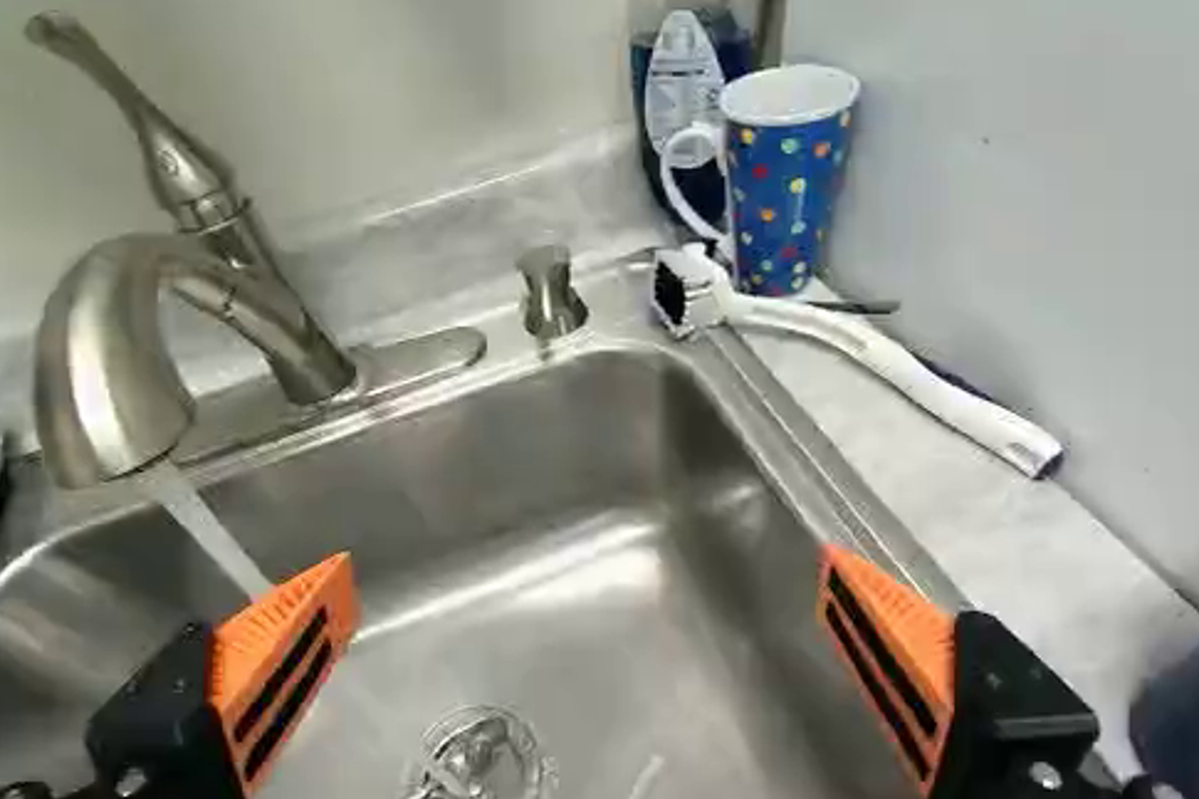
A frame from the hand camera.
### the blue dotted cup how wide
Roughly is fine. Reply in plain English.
Around 123 mm, I'd say.

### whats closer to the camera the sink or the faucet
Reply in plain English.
It's the faucet.

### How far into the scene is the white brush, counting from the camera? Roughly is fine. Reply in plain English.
It's 383 mm away.

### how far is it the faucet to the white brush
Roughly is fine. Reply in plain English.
Approximately 402 mm.

